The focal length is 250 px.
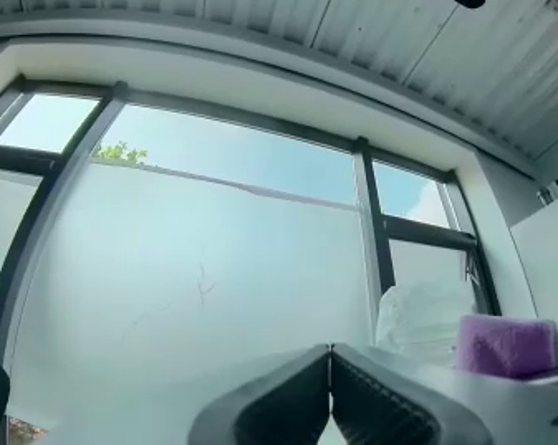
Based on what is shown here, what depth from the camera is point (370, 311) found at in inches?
44.49

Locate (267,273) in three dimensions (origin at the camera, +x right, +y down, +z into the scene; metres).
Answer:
(-0.055, 0.233, 1.130)

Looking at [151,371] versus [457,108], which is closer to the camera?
[151,371]

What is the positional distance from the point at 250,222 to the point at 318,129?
0.862 meters

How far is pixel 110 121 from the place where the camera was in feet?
4.406

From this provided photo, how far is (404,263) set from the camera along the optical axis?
130.3cm

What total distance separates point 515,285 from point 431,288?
1.270m

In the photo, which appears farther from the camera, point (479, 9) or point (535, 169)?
point (535, 169)

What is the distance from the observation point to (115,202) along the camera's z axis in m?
1.142

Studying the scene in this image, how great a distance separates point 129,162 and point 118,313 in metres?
0.768

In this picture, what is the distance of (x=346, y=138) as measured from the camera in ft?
5.517

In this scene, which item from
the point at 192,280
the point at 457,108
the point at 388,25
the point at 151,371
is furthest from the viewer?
the point at 457,108

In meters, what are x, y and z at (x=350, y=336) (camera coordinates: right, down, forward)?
(0.315, 0.531, 1.055)

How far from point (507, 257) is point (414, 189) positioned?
833 millimetres

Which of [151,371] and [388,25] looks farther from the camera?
[388,25]

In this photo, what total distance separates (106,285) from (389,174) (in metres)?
1.829

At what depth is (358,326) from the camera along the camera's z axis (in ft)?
3.552

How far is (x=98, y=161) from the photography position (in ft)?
4.014

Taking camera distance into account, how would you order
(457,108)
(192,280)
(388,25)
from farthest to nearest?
1. (457,108)
2. (388,25)
3. (192,280)

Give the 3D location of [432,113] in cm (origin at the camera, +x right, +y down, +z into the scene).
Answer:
(107.4, -79.7, 147.6)

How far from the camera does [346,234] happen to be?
1.323m

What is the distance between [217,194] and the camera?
1.279 meters

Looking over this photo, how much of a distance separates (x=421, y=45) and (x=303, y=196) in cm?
126.6
